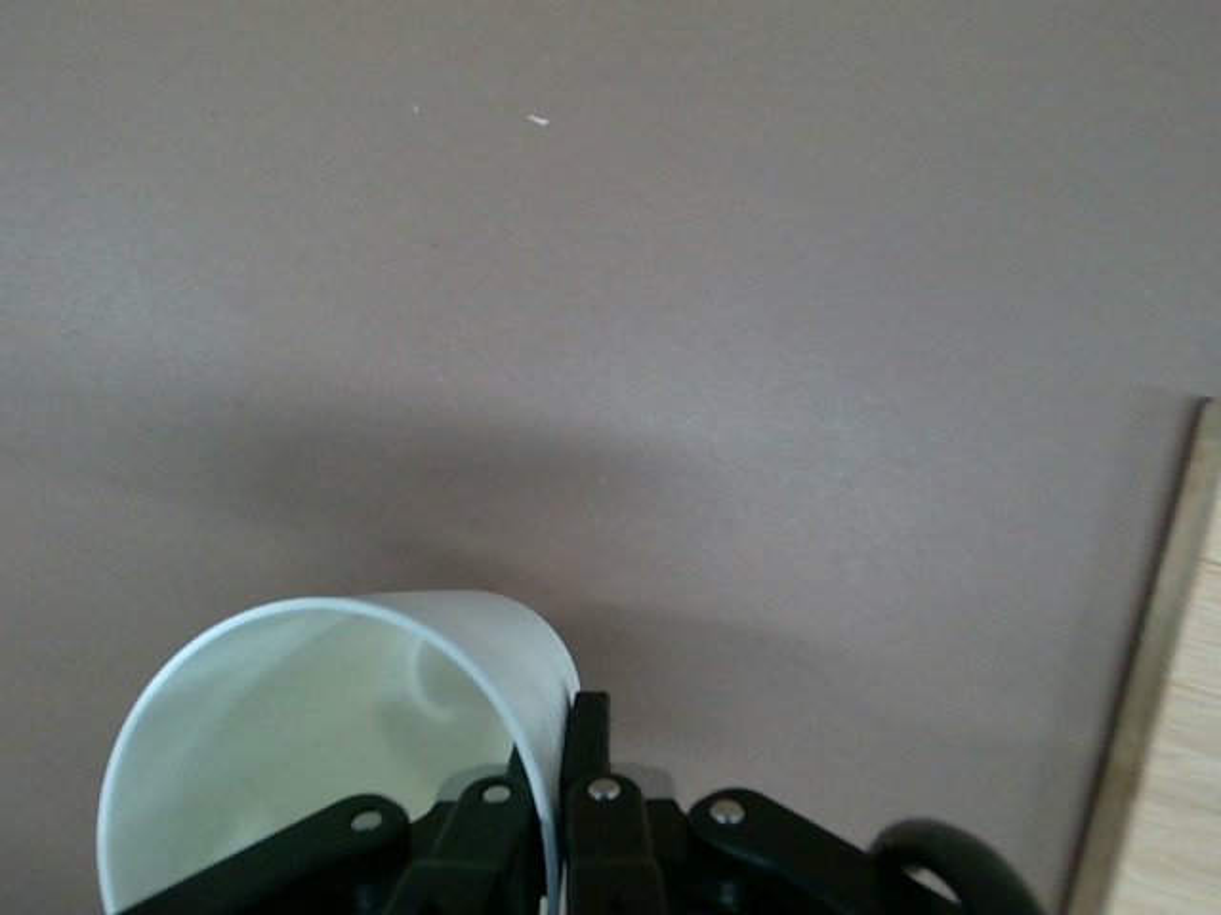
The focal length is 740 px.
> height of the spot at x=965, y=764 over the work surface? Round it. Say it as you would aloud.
zero centimetres
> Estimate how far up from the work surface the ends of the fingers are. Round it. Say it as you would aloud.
seven centimetres
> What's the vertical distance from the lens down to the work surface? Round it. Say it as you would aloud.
twenty-three centimetres
